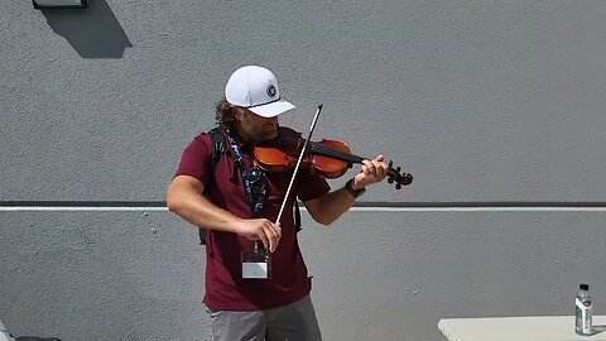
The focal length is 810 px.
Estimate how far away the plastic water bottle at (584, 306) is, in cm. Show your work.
Opposite edges: (584, 283), (584, 335)
Real size ≈ 21.2 cm
Apparent size = 335 - 283 = 52 px
Depth = focal length × real size / apparent size = 810 × 21.2 / 52 = 330.2 cm
